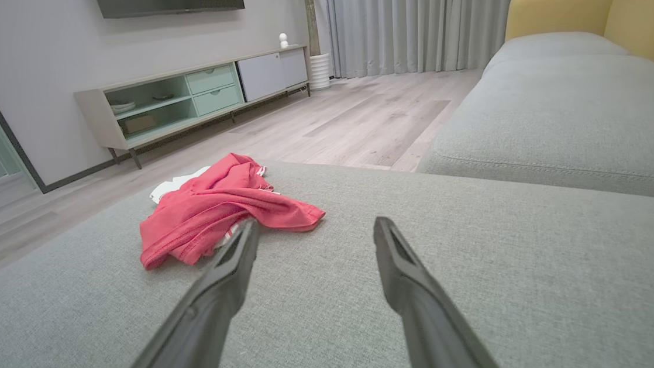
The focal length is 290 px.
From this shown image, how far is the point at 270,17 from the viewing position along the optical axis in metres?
2.931

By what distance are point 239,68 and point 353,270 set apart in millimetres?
2347

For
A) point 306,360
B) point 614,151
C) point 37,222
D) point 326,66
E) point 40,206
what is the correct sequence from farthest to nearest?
point 326,66, point 40,206, point 37,222, point 614,151, point 306,360

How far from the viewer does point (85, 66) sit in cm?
171.4

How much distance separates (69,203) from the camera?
146.4 centimetres

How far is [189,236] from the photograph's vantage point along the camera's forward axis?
0.869 ft

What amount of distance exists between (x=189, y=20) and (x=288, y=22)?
47.66 inches

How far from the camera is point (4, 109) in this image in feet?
4.644

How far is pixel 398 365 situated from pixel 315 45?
11.418 ft

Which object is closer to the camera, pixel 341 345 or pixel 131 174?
pixel 341 345

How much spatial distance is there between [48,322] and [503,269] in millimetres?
398

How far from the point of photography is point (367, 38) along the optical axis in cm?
360.2

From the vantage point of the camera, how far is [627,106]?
54.6cm

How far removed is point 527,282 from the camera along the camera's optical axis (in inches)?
7.94

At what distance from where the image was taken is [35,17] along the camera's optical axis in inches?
58.33

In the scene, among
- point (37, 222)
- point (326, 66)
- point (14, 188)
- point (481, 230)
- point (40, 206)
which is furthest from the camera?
point (326, 66)

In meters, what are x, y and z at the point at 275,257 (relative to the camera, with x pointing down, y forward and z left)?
(0.069, 0.262, 0.048)

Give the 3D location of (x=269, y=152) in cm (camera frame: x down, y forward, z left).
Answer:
(-18.4, 169.6, 33.6)

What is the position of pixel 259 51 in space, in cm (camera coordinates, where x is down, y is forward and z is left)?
(-129.0, 286.1, 66.0)

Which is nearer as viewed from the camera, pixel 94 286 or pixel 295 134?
pixel 94 286

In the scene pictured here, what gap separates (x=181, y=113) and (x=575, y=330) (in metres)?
2.392

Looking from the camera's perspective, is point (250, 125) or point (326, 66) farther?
point (326, 66)

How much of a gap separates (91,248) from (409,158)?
1228mm
